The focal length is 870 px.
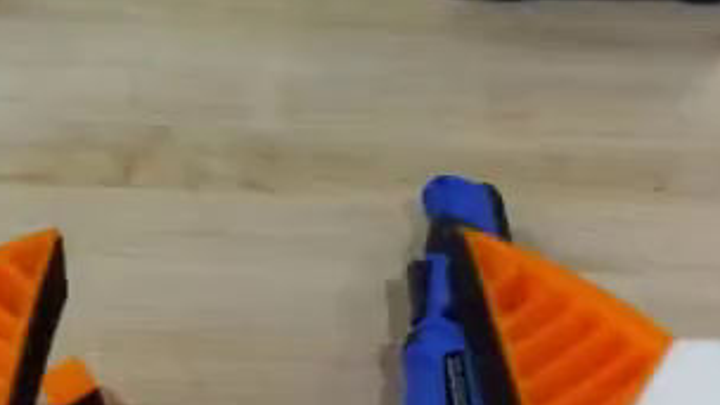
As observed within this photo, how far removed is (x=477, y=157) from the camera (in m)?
0.53

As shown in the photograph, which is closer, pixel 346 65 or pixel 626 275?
pixel 626 275

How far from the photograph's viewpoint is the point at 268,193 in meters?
0.50

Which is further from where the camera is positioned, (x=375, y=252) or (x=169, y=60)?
(x=169, y=60)

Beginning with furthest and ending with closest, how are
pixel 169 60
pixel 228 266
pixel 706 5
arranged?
pixel 706 5
pixel 169 60
pixel 228 266

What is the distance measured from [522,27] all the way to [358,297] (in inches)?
9.10

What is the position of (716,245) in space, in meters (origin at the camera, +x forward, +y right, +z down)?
(0.510, 0.195, 0.024)

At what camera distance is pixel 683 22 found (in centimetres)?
60.4

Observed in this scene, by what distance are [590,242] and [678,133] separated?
102 millimetres

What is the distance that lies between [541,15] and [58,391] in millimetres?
405

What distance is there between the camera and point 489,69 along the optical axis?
1.852 feet

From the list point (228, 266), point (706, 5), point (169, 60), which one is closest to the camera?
point (228, 266)

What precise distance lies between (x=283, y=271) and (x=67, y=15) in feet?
0.78

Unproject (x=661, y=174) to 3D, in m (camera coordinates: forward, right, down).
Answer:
(0.533, 0.174, -0.017)

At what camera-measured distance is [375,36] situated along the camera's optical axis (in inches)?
22.48

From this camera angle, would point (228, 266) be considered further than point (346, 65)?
No

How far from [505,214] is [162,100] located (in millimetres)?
216

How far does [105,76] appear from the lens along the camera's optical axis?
53.2 cm

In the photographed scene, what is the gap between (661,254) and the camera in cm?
50.3

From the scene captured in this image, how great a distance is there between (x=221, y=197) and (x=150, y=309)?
0.261 feet

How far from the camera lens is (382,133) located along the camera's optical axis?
529mm

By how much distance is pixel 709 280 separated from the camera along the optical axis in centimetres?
49.7

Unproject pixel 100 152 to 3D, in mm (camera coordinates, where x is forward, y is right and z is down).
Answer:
(500, -154, -30)
